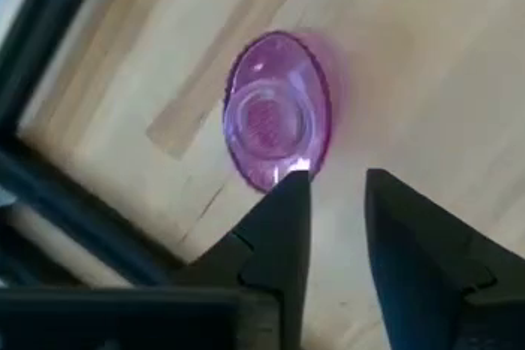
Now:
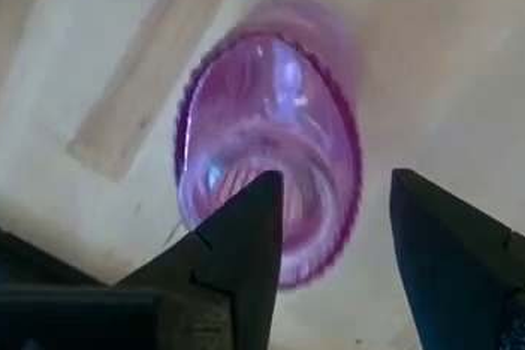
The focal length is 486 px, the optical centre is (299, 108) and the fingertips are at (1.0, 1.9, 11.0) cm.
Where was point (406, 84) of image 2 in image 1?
[379, 99]
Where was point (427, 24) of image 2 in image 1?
[395, 57]
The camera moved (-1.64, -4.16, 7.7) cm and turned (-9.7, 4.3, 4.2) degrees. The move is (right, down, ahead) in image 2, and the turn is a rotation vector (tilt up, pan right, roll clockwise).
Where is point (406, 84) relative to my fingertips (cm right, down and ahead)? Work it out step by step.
Match in image 1: (379, 99)
Lens distortion: small
Without the rotation = (379, 99) rotated by (9.7, -4.3, -4.2) degrees = (339, 12)
Disparity in y = 12 − 84 = -72 px
Pixels from centre = 12 − 108 = -96 px
Depth = (focal length × move down − pixels from centre × move ahead) / disparity = (486 × (-4.16) − (-96) × 7.7) / (-72) = (-2021.76 − (-739.2)) / (-72) = -1282.56 / (-72) = 17.8 cm
Right of the camera = (x − centre x) × depth / focal length = (406 − 299) × 17.8 / 486 = 3.9 cm
Down from the camera = (y − centre y) × depth / focal length = (84 − 108) × 17.8 / 486 = -0.9 cm
From the fingertips = (right, down, depth) − fingertips = (3.9, -0.9, 17.8) − (1.0, 1.9, 11.0) = (2.9, -2.8, 6.8) cm
Between the fingers? no
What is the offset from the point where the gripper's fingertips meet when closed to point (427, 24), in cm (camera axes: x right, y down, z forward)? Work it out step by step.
Match in image 1: (395, 57)
Lens distortion: small
Without the rotation = (395, 57) rotated by (9.7, -4.3, -4.2) degrees = (353, -33)
Disparity in x = 353 − 427 = -74 px
Pixels from centre = 353 − 299 = 54 px
Depth = (focal length × move right − pixels from centre × move ahead) / disparity = (486 × (-1.64) − 54 × 7.7) / (-74) = (-797.04 − 415.8) / (-74) = -1212.84 / (-74) = 16.4 cm
Right of the camera = (x − centre x) × depth / focal length = (427 − 299) × 16.4 / 486 = 4.3 cm
Down from the camera = (y − centre y) × depth / focal length = (24 − 108) × 16.4 / 486 = -2.8 cm
From the fingertips = (right, down, depth) − fingertips = (4.3, -2.8, 16.4) − (1.0, 1.9, 11.0) = (3.3, -4.7, 5.4) cm
Between the fingers? no
